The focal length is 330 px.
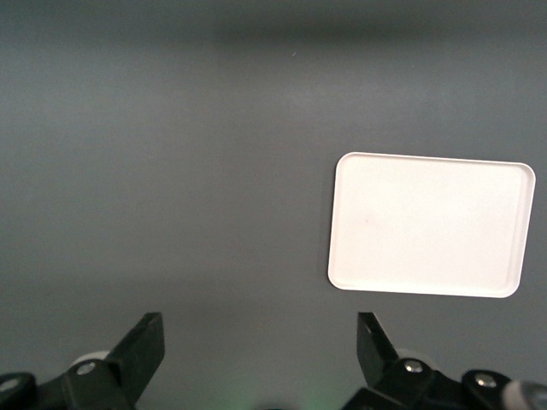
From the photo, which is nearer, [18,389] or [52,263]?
[18,389]

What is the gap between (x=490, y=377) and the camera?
0.087m

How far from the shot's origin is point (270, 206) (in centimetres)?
61.7

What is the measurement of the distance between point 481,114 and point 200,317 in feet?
2.143

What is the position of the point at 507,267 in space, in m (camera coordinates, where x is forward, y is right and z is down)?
(0.631, 0.445, 0.121)

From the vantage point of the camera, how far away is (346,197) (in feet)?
2.015

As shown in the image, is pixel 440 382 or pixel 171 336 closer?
pixel 440 382

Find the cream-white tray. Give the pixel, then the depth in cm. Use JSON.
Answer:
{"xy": [432, 225], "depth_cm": 62.1}

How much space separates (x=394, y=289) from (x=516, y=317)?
0.831 ft

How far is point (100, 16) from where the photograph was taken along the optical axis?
57.4 centimetres

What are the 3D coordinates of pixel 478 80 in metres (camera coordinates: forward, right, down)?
(0.587, 0.361, -0.225)

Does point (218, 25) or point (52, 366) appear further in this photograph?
point (52, 366)

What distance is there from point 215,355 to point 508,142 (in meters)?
0.692

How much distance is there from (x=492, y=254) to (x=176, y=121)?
648 mm

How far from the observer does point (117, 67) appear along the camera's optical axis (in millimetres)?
584

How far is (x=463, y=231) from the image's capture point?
0.622 meters

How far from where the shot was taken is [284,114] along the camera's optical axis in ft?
1.955

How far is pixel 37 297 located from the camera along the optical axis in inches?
25.23
